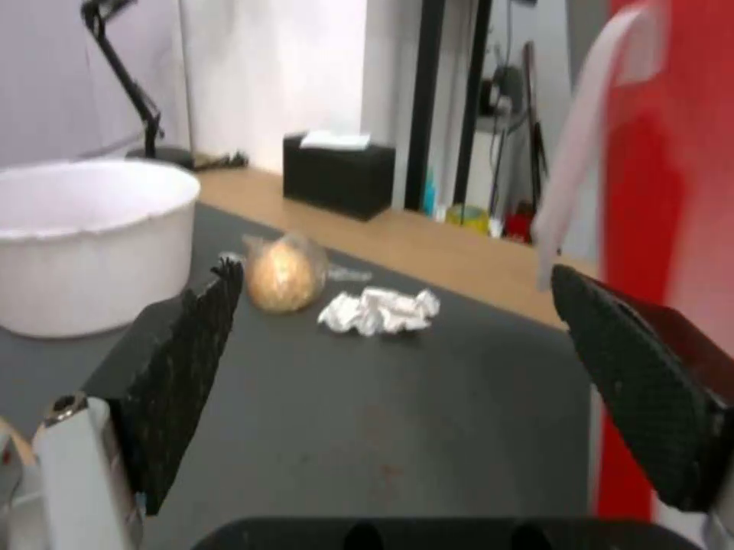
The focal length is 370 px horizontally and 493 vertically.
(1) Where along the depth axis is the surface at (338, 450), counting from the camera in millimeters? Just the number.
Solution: 309
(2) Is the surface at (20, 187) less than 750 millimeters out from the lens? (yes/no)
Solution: yes
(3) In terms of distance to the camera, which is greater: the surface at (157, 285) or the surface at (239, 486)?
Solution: surface at (157, 285)
